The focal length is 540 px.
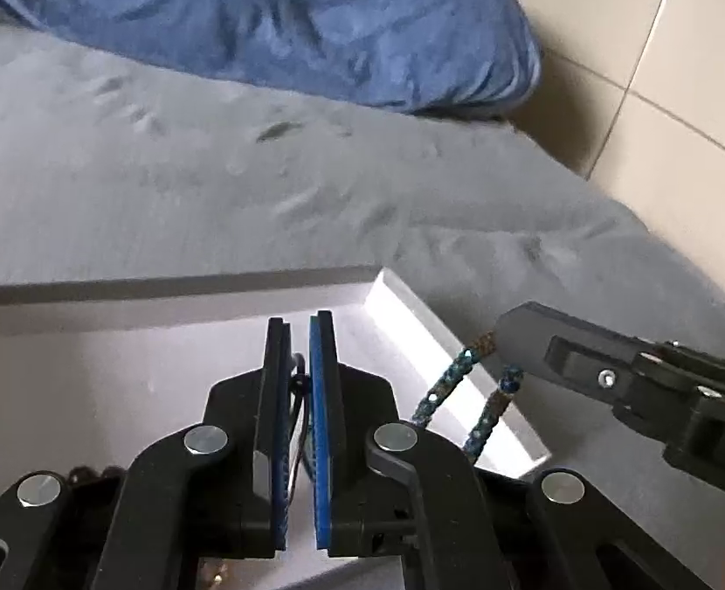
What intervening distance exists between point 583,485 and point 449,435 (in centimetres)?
26.7

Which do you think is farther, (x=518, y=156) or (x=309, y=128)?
(x=518, y=156)

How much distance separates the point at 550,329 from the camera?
160 millimetres

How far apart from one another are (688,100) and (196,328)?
146.4 centimetres

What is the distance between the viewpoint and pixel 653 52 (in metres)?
1.310

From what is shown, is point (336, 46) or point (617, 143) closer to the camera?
point (336, 46)

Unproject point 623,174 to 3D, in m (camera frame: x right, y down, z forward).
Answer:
(0.797, -0.330, 1.465)

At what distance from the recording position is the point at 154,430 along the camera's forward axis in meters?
0.259

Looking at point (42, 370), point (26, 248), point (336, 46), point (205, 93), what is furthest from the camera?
point (336, 46)

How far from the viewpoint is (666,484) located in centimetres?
35.2

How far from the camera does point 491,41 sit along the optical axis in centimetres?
97.8

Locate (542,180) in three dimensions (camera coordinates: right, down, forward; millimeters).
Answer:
(320, -190, 895)

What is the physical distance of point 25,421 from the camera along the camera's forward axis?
227 mm

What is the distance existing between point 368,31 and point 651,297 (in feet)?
2.337

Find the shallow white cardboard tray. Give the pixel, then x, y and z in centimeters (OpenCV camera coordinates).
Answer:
(163, 315), at (-12.0, 1.5, 31.4)

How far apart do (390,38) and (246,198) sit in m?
0.631

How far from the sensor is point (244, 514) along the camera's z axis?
0.238 feet

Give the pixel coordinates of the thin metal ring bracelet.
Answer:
[300,416]

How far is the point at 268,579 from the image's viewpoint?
0.218 meters
